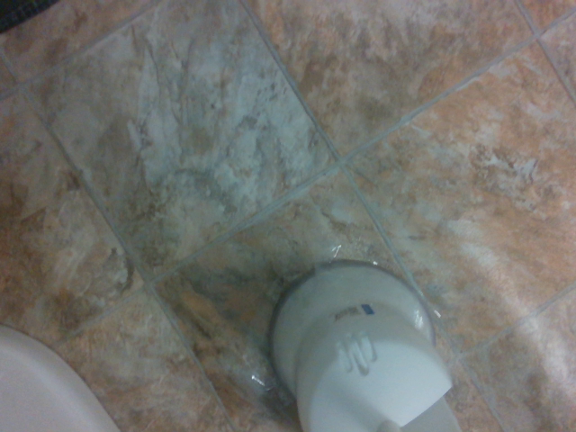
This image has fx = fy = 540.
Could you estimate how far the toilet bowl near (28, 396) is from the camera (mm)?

About 456 mm.

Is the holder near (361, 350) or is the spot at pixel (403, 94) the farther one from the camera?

Probably the spot at pixel (403, 94).

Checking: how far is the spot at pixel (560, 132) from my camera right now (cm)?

Roughly 46.3 cm from the viewpoint.

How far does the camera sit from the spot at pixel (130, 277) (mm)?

It's about 472 mm away.

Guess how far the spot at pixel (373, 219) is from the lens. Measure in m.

Somewhere near 0.468 m.

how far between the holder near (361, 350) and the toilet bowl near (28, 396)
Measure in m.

I'd say 0.302 m.

